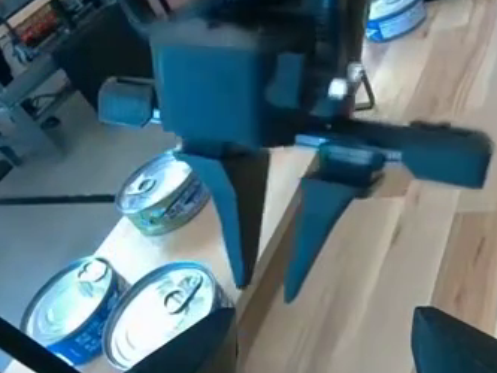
[INFO] fingertips to the silver-lidded tin seen at (x=175, y=294): 0.234 m
